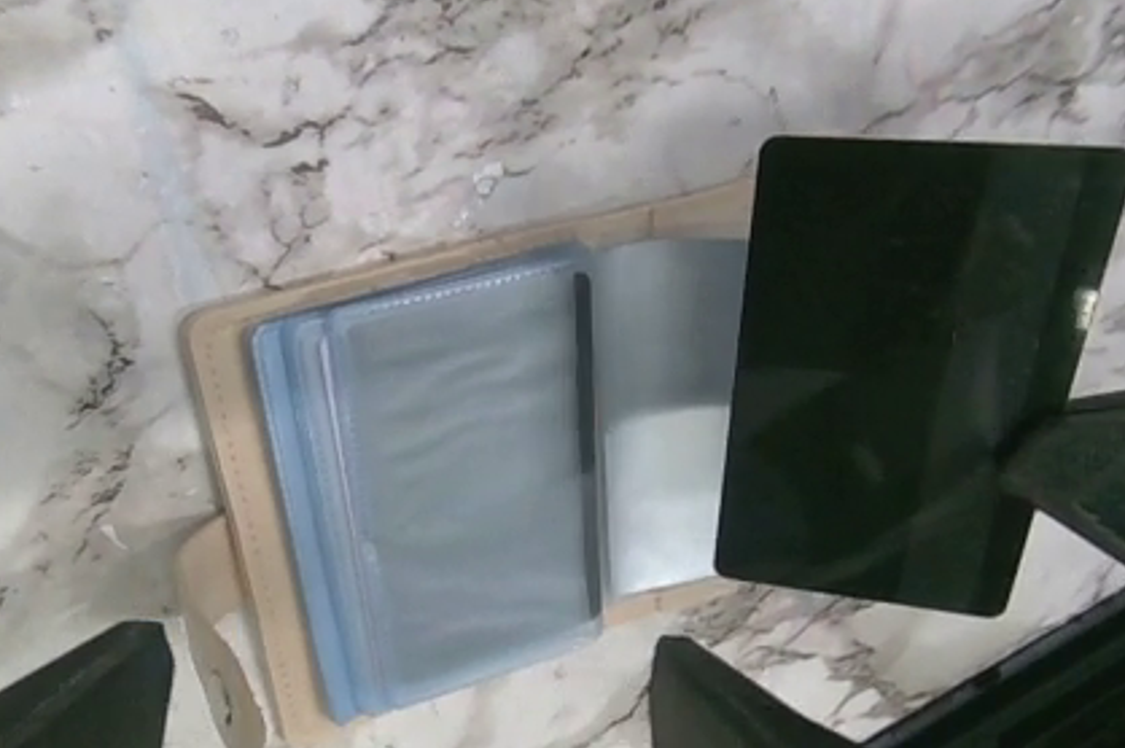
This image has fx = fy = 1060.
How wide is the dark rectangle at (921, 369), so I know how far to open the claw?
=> Around 2.1 in across.
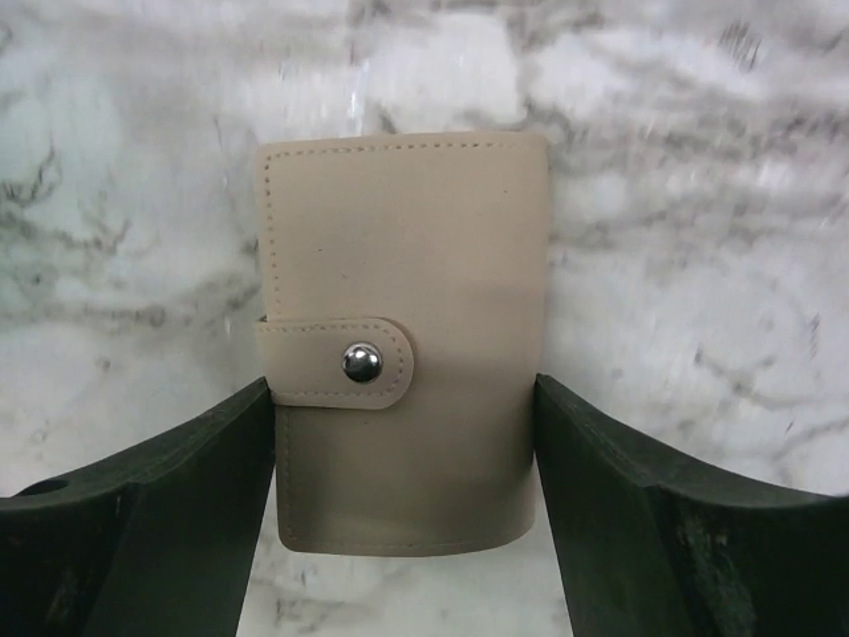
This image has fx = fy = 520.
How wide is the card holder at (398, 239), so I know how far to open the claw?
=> Around 2.8 in across.
